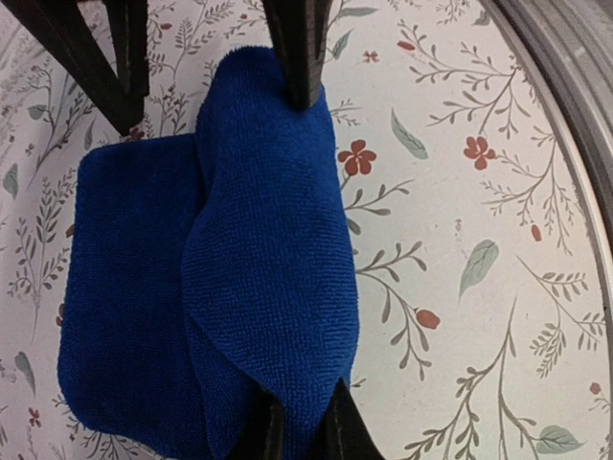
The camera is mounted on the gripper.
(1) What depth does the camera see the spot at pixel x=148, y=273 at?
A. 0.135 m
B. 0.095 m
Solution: A
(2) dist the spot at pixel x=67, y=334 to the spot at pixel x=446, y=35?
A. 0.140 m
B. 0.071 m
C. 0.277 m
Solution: C
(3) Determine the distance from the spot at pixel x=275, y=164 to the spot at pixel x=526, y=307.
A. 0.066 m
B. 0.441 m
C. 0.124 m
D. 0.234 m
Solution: C
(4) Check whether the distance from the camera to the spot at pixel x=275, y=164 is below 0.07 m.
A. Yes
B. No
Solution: B
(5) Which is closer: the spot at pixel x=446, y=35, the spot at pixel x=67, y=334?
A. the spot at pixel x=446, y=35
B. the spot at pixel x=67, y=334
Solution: B
